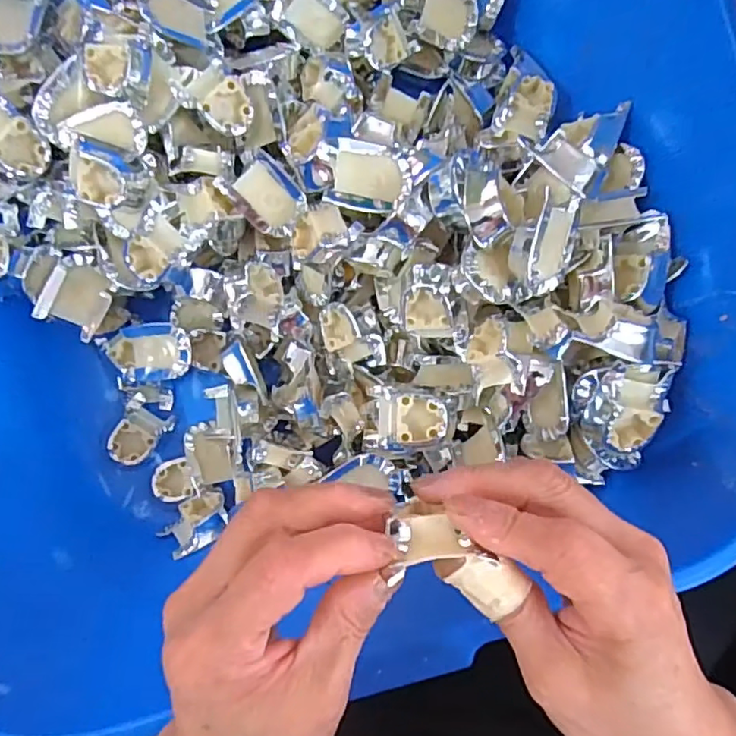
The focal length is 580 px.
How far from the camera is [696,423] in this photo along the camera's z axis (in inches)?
13.36

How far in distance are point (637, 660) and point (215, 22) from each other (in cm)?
44.3

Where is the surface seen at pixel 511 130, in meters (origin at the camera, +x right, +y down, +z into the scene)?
(0.096, -0.159, 0.385)

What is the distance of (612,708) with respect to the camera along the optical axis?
0.186 meters

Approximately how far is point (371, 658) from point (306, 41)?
40.1 centimetres

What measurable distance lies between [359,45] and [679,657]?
399mm

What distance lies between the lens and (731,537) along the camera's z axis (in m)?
0.298

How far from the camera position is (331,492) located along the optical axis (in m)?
0.204

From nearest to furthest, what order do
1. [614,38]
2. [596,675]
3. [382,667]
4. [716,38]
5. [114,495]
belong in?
[596,675] < [382,667] < [716,38] < [614,38] < [114,495]

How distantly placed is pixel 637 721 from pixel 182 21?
1.470ft

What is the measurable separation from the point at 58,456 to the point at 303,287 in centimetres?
20.9

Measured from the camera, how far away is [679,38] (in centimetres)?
33.1

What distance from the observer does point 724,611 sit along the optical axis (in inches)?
13.62

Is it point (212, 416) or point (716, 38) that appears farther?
point (212, 416)

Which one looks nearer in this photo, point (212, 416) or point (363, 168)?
point (363, 168)

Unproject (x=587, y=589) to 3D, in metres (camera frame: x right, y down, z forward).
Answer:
(0.066, 0.067, 0.174)

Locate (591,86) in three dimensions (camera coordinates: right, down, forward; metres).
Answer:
(0.150, -0.189, 0.387)

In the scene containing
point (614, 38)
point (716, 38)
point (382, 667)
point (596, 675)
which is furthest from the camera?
point (614, 38)

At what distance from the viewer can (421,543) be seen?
0.198m

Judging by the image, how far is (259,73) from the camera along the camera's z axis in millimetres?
388

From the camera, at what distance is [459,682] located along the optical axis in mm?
286

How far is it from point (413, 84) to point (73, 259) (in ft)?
0.932

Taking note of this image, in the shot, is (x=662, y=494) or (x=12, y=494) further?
(x=12, y=494)
